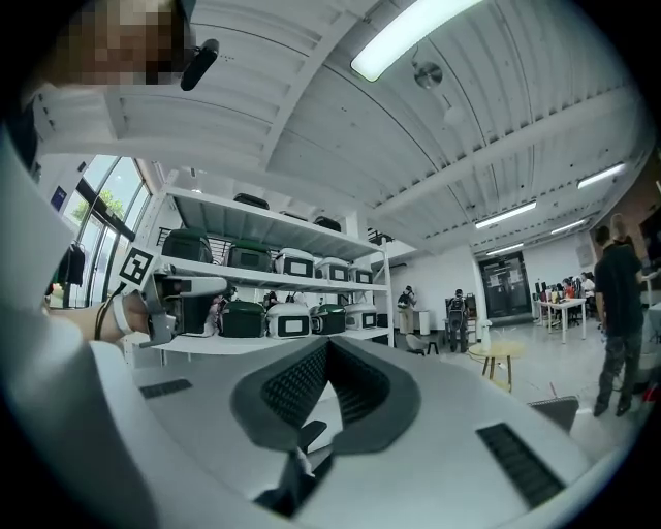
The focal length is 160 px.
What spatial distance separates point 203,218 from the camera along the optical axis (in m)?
1.028

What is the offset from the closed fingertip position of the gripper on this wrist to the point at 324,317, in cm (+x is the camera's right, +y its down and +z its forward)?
(-4.5, 41.0, 112.0)

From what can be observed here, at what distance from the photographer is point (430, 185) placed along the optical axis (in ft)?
6.054

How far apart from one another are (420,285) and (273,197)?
550.2cm

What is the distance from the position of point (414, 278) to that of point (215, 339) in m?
5.498

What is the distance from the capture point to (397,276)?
214.82 inches

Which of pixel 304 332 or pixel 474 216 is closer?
pixel 304 332

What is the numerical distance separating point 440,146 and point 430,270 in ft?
13.446

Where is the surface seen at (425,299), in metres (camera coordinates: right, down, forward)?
(3.059, 1.246, 4.572)

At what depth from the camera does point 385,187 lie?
86.24 inches

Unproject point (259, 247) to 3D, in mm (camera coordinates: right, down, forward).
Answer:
(-513, -97, 1062)

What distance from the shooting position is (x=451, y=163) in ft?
5.157

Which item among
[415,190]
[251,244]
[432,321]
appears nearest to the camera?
[251,244]

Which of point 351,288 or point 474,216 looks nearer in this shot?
point 351,288

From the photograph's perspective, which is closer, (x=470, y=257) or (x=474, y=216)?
(x=474, y=216)

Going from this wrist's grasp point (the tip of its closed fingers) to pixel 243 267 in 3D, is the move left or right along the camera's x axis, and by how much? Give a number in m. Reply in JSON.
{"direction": "left", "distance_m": 0.577}

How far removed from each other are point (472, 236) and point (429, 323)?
9.410 ft

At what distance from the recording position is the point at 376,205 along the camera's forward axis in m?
2.632

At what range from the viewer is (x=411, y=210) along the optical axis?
2695mm

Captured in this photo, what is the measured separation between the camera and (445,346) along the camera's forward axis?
10.829 feet

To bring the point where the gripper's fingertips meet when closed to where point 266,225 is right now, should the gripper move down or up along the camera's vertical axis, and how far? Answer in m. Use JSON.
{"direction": "up", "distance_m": 0.334}

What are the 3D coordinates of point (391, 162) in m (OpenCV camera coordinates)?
(0.778, -1.258, 1.734)

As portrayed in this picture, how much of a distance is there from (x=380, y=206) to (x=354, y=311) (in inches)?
76.20

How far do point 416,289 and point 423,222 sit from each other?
8.736ft

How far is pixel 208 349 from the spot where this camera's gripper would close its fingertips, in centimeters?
90.9

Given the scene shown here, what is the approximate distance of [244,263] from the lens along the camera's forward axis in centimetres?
96.5

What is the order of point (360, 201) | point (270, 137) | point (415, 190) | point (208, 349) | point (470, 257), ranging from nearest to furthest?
point (208, 349) → point (270, 137) → point (415, 190) → point (360, 201) → point (470, 257)
